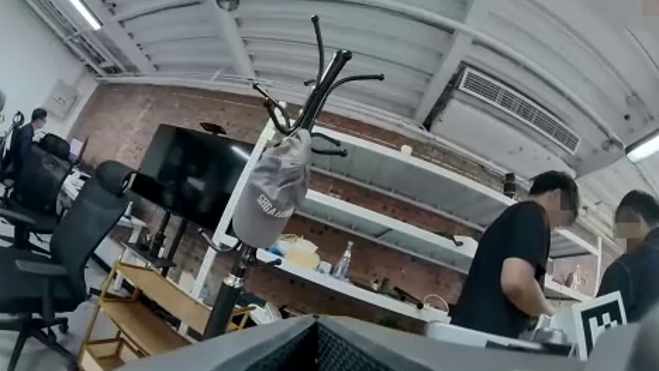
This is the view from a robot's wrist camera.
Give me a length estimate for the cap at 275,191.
Approximately 10.4 in.

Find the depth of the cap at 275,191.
Around 15.5 in.

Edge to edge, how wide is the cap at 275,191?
roughly 4.5 in

